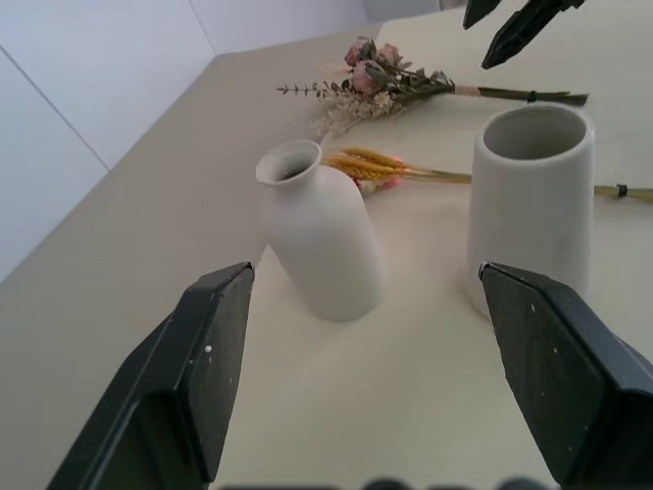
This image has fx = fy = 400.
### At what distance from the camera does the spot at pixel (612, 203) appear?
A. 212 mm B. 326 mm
B

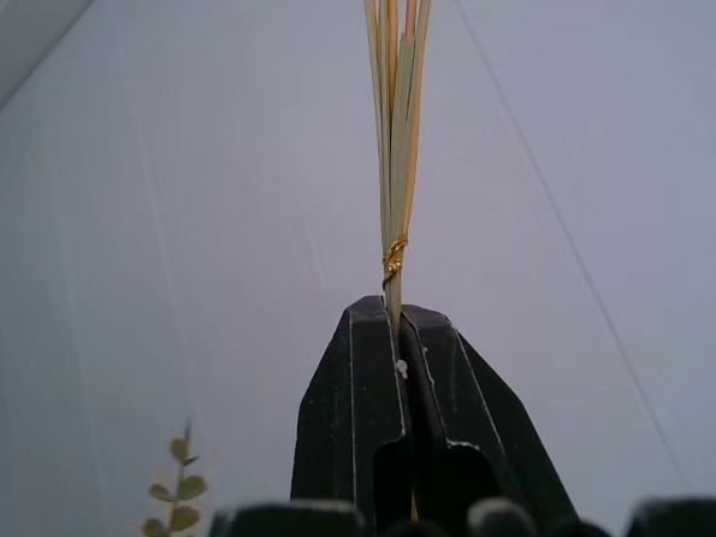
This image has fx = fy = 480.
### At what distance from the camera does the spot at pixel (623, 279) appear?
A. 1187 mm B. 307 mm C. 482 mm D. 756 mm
C

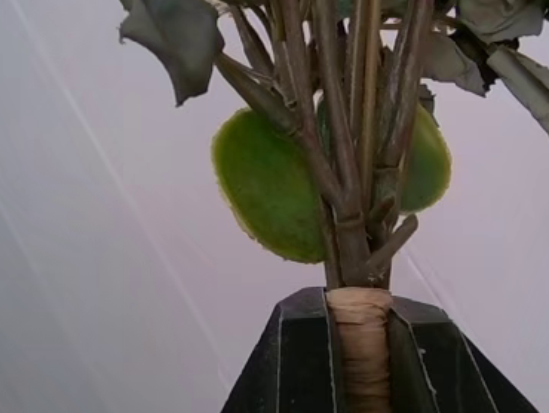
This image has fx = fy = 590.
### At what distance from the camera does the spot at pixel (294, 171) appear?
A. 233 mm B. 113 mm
B

